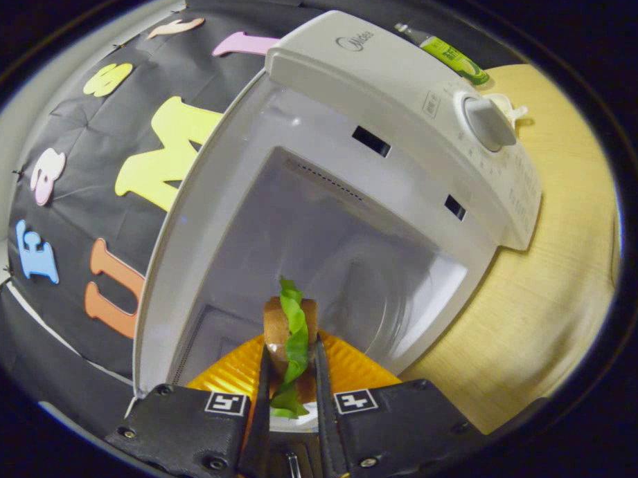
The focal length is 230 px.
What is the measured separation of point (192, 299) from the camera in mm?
98

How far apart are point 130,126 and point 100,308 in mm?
681

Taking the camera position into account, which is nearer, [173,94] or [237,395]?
[237,395]

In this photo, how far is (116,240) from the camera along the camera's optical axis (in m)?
0.425

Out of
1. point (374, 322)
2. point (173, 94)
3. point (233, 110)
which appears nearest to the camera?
point (233, 110)

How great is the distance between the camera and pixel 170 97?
0.403 metres

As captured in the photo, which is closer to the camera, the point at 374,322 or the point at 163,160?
the point at 374,322

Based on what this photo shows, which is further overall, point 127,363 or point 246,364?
point 127,363

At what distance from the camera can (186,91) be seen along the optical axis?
16.12 inches

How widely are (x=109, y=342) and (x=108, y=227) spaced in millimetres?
491

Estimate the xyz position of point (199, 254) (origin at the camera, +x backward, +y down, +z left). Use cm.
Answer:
(-9.1, 0.8, 5.4)

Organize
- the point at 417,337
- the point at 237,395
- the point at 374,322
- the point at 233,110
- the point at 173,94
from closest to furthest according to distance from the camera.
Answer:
the point at 237,395
the point at 233,110
the point at 417,337
the point at 374,322
the point at 173,94

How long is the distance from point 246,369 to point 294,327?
0.039m

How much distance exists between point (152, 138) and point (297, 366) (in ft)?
2.229

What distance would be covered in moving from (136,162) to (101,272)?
1.306 ft

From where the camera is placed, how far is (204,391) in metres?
0.054

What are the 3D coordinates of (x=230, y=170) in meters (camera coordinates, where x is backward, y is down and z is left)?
(-0.082, -0.032, 0.035)

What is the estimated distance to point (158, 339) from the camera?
97mm

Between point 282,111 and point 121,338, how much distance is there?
33.70 inches

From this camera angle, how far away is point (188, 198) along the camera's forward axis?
0.079 meters

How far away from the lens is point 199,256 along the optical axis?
0.299 ft

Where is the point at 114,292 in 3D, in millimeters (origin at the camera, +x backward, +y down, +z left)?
(-431, 180, 604)

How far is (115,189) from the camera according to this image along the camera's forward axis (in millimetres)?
413
